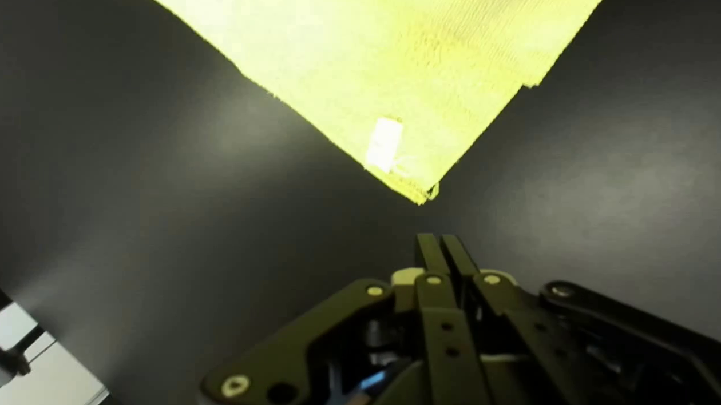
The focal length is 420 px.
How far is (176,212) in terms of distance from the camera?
0.43 m

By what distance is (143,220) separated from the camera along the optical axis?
0.46 meters

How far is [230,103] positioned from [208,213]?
0.421 ft

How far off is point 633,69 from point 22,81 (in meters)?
0.52

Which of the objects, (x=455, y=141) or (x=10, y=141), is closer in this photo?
(x=455, y=141)

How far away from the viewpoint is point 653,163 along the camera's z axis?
0.751 feet

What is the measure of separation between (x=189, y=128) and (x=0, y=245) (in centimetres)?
54.2

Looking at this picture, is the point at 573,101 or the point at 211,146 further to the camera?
the point at 211,146

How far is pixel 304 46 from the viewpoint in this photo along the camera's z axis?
10.73 inches

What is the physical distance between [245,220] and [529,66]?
271mm

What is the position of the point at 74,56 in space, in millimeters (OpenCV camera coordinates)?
(-251, -129, 371)

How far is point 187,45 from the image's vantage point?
31.5 cm

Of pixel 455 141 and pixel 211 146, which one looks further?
pixel 211 146

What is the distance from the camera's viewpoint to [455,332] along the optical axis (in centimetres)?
9.5

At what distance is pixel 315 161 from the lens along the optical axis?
32.2 cm

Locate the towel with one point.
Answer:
[389, 83]

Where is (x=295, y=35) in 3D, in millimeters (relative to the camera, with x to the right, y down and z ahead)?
(-42, -108, 271)

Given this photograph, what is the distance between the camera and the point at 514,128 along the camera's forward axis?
250 millimetres
